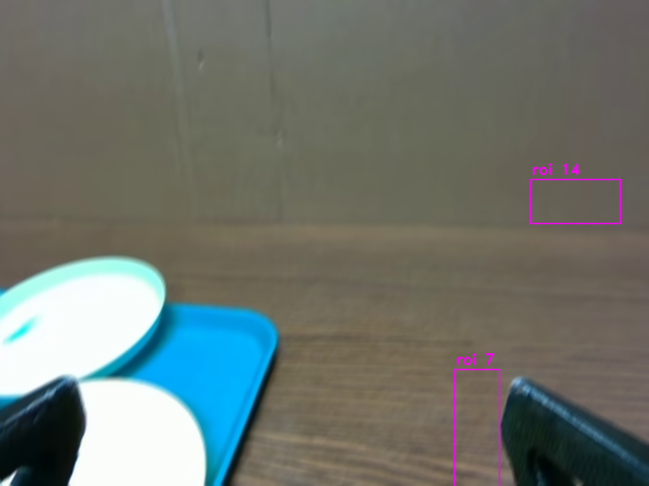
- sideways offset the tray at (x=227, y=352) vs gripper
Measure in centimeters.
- It comes to 5.8 cm to the left.
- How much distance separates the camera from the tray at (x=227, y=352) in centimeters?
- 39.0 cm or so.
